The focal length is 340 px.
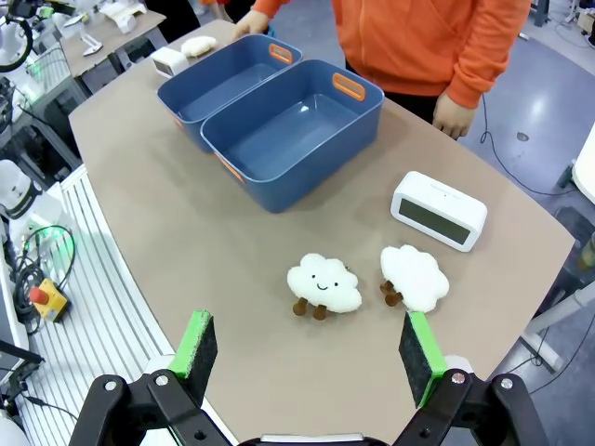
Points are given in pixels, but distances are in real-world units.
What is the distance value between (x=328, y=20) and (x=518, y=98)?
5.453 ft

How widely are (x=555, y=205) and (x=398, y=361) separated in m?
1.606

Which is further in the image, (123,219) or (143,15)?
(143,15)

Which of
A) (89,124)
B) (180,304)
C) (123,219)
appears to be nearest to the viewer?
(180,304)

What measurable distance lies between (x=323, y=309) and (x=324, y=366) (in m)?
0.077

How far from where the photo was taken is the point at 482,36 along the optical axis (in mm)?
475

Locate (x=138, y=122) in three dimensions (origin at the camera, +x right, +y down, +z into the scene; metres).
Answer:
(-0.391, -0.264, 0.737)

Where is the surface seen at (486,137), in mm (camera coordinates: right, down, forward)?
(1080, -530, 1677)

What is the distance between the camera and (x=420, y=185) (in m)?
0.454

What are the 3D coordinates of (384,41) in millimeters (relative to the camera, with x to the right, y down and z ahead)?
(177, -388, 605)

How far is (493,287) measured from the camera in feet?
1.423

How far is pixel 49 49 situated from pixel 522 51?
361.2 centimetres

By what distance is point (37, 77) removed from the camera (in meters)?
1.416

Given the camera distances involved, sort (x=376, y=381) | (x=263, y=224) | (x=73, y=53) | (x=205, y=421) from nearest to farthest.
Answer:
(x=205, y=421), (x=376, y=381), (x=263, y=224), (x=73, y=53)

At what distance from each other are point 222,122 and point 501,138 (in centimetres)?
173.4

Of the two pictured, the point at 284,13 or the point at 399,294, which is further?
the point at 284,13

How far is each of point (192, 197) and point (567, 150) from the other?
2.125 metres

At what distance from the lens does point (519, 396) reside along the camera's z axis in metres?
0.073

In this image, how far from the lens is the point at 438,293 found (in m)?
0.410

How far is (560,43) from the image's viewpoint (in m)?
2.103

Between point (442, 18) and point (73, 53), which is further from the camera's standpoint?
point (73, 53)

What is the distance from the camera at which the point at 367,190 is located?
544 mm

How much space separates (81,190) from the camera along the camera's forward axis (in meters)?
0.862
